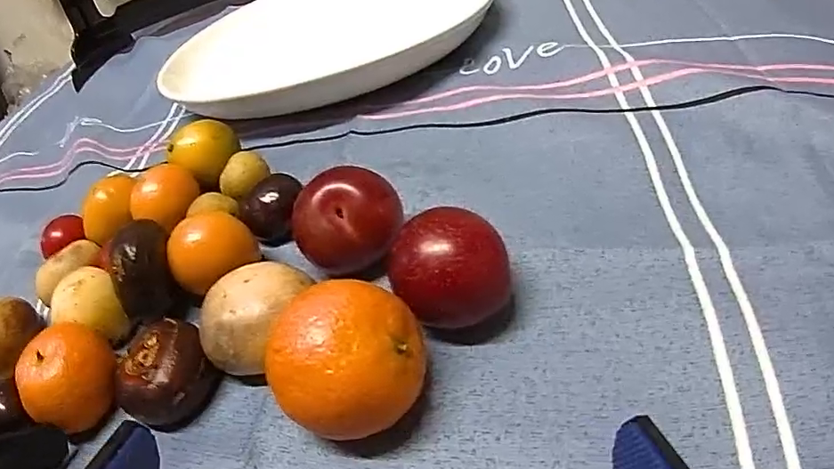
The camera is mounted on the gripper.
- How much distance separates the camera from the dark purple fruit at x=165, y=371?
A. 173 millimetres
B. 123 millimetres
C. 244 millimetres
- A
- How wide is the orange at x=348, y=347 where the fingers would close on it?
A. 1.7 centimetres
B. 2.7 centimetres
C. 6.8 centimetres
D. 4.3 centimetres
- D
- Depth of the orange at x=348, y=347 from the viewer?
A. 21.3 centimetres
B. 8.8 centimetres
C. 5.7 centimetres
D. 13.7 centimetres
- D
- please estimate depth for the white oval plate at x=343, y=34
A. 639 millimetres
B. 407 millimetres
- B
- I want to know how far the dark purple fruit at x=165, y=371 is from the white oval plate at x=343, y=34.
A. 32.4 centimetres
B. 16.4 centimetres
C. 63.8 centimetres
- A
